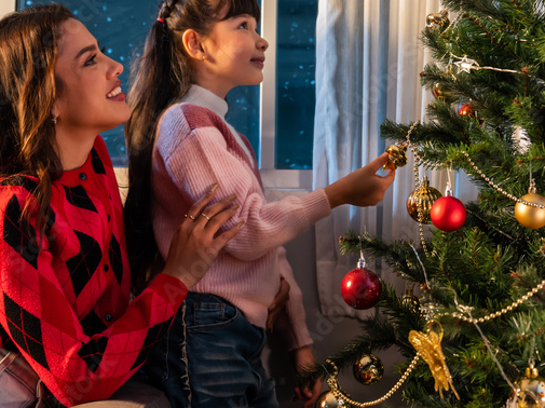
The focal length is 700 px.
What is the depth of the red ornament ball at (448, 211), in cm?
114.8
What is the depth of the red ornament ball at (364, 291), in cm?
130.0
